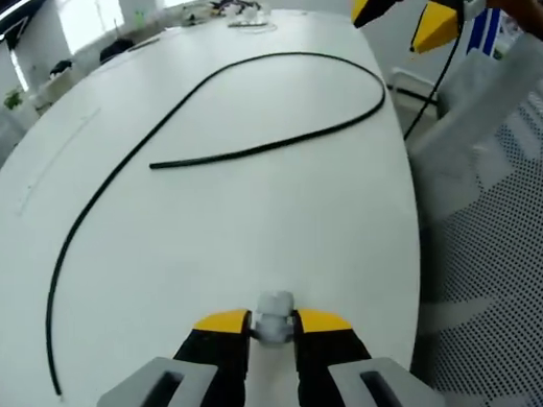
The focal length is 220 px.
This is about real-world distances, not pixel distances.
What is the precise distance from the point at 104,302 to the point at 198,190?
0.440 feet

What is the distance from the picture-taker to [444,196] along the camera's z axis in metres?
0.167

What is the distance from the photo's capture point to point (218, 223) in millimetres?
174

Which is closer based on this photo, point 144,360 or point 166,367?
point 166,367

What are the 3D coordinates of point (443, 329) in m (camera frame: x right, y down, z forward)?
(0.136, 0.097, 0.113)

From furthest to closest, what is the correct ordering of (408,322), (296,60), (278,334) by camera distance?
(296,60) → (408,322) → (278,334)

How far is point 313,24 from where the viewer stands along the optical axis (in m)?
0.736

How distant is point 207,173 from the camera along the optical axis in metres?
0.206

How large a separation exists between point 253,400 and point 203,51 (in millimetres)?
685

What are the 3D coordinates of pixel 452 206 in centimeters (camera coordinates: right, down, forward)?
(16.8, 0.1, 15.5)

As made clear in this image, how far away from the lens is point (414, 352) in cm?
11.2

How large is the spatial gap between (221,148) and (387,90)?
0.316 m

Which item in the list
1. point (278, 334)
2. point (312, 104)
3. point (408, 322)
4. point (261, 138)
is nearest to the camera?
point (278, 334)

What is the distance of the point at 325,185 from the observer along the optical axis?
194mm

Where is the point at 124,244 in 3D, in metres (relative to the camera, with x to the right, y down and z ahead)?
(-0.131, 0.036, 0.163)

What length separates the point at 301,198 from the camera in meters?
0.186

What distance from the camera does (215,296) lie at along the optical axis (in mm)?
140

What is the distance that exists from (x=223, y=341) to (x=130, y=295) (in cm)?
11.6

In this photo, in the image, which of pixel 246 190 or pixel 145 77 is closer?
pixel 246 190

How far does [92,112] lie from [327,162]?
501 mm

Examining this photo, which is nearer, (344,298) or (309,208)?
(344,298)

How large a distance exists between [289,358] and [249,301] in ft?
0.158

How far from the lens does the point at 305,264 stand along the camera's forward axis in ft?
0.500
